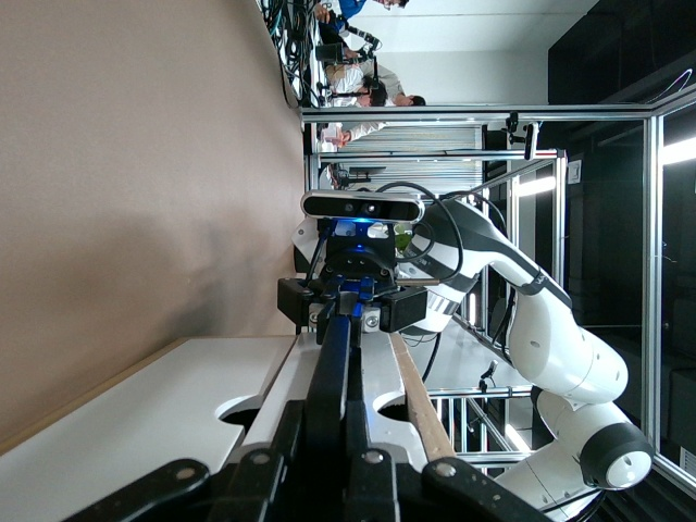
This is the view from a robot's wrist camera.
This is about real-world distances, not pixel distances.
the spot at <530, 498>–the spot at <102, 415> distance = 76.4 cm
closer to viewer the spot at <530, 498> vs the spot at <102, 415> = the spot at <102, 415>
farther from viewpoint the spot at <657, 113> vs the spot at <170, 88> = the spot at <657, 113>
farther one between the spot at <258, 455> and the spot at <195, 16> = the spot at <195, 16>
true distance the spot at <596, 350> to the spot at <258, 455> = 67.9 cm
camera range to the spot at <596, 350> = 65.4 cm
